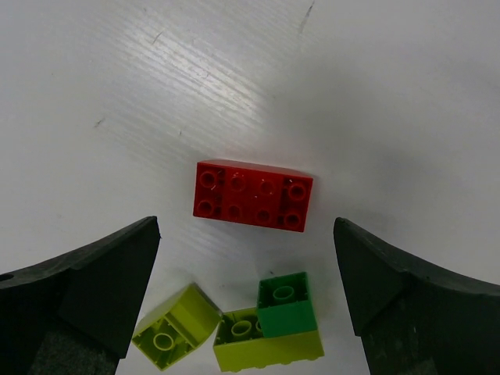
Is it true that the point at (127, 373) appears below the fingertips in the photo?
Yes.
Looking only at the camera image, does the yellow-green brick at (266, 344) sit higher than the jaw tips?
No.
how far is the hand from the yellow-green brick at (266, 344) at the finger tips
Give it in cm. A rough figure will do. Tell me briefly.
Measured at the fingertips, my distance to the yellow-green brick at (266, 344) is 8cm.
